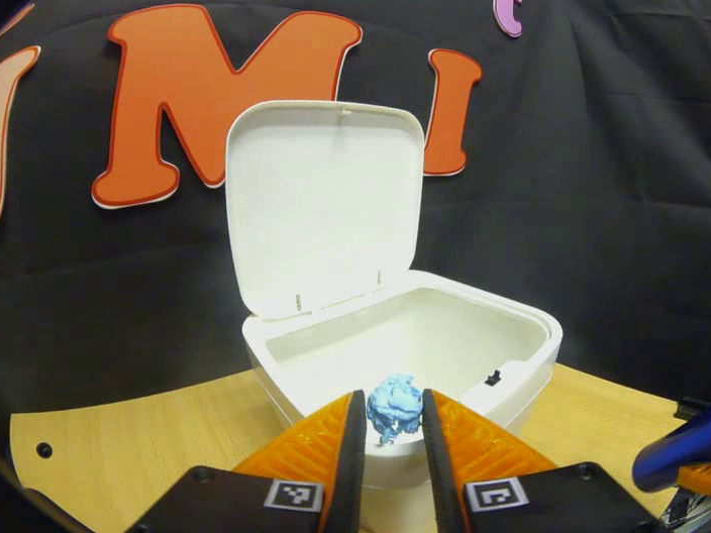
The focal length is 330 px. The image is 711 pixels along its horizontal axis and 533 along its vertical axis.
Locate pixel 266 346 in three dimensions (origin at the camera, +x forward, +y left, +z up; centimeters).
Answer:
(25.0, 7.4, -7.4)

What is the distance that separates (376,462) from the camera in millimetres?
126

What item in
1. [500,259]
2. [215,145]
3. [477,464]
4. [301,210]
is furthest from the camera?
[500,259]

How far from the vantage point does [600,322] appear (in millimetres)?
741

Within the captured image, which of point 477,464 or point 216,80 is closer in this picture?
point 477,464

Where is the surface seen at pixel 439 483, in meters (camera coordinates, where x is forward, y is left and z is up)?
(0.072, -0.022, -0.072)

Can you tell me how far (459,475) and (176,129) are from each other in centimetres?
44.8

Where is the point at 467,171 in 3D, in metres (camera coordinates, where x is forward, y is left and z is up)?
(0.681, -0.253, 0.250)

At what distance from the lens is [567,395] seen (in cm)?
41.7

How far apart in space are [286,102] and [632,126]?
94.1 centimetres

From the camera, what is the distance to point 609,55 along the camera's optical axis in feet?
1.763

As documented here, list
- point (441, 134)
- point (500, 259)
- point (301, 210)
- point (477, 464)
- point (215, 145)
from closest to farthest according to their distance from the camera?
point (477, 464) → point (301, 210) → point (215, 145) → point (441, 134) → point (500, 259)

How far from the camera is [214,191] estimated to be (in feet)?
1.334

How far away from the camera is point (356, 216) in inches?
11.88

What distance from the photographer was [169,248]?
0.399 m

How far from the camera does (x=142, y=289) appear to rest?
0.393 metres

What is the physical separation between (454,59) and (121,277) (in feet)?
2.488

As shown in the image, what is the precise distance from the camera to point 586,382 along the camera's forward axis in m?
0.434

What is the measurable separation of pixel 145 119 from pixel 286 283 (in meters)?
0.296

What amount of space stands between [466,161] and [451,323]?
1.676 feet

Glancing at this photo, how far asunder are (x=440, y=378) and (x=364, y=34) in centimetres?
58.9

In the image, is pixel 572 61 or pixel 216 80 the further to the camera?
pixel 572 61

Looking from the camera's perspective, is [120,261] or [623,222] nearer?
[120,261]
